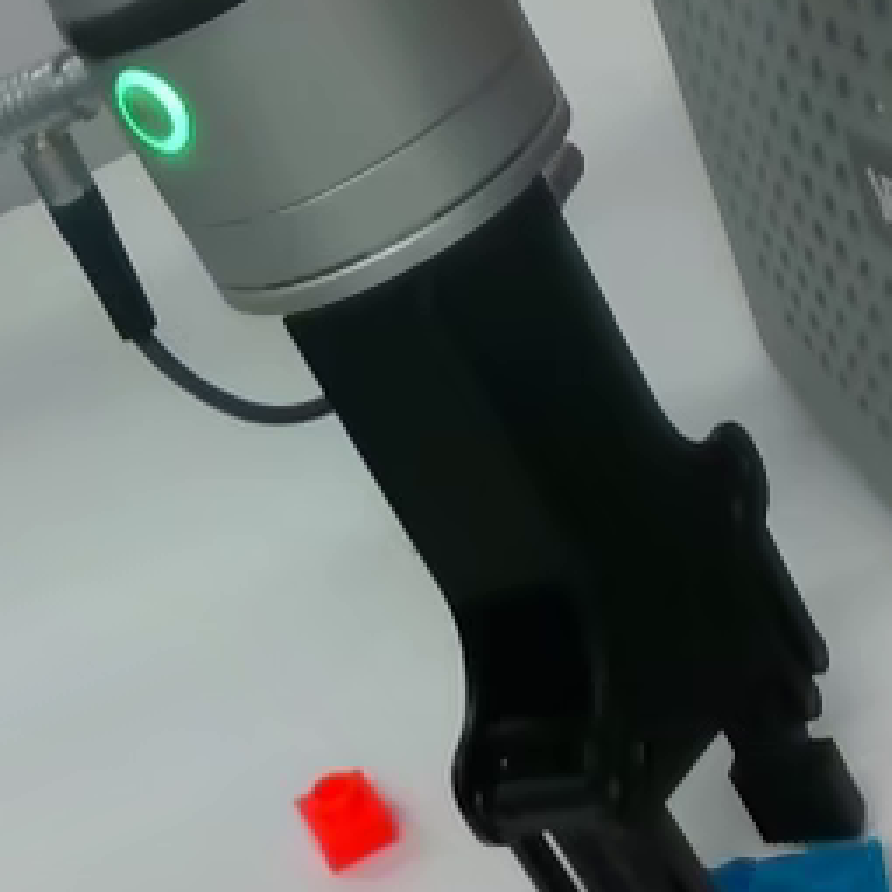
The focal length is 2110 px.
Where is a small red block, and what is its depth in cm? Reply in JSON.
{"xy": [348, 816], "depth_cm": 44.0}
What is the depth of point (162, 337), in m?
0.68
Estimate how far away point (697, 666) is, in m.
0.34
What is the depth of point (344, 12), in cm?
28.1
